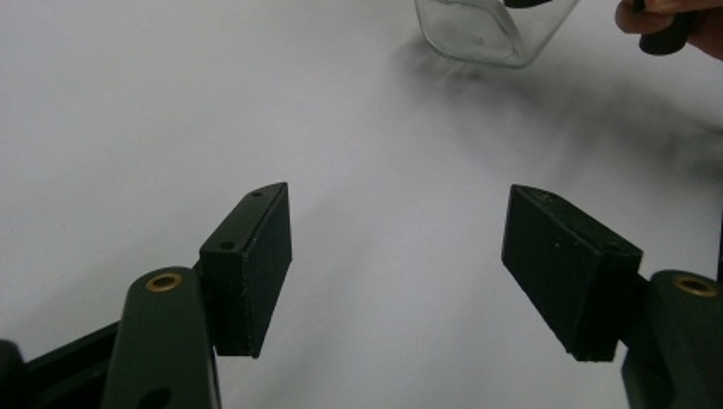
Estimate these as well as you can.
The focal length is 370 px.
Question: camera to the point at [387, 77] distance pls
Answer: 238 millimeters

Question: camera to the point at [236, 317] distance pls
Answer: 74 millimeters

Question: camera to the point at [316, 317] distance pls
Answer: 155 millimeters

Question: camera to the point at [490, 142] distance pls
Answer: 232 millimeters

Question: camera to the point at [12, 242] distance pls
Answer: 142 millimeters

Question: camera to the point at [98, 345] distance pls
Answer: 64 millimeters

